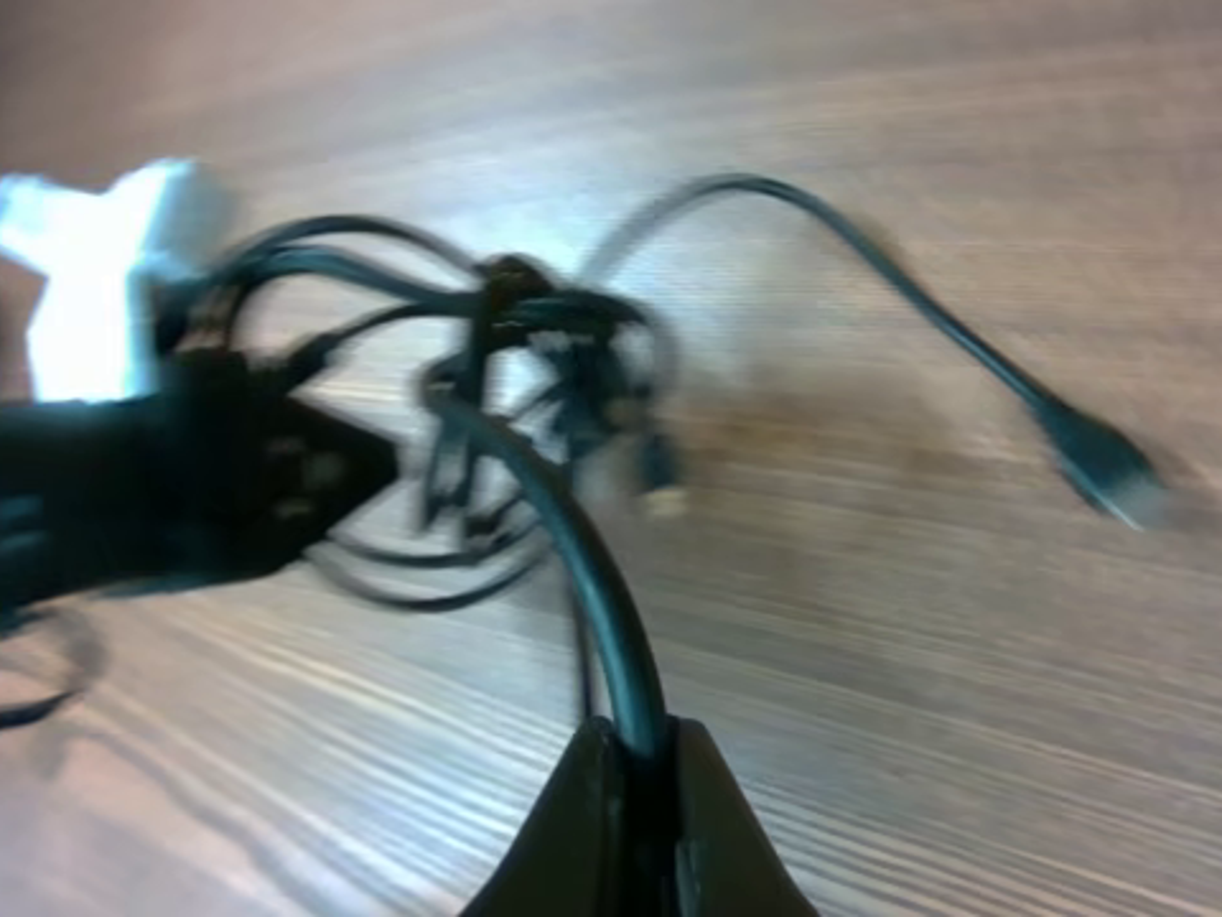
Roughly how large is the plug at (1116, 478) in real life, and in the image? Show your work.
Actual span ~ 4.9 cm
Edges: (1043, 406), (1157, 519)
Span in the image = sqrt((1157 - 1043)**2 + (519 - 406)**2) = 161 px
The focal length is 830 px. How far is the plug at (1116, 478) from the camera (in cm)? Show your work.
Distance = focal length * actual span / span in the image = 830 * 4.9 / 161 = 25.3 cm
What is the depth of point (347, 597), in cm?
42.2
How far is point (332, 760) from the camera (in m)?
0.42
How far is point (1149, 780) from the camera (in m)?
0.25
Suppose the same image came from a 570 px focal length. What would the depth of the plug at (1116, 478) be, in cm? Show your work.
Distance = focal length * actual span / span in the image = 570 * 4.9 / 161 = 17.3 cm
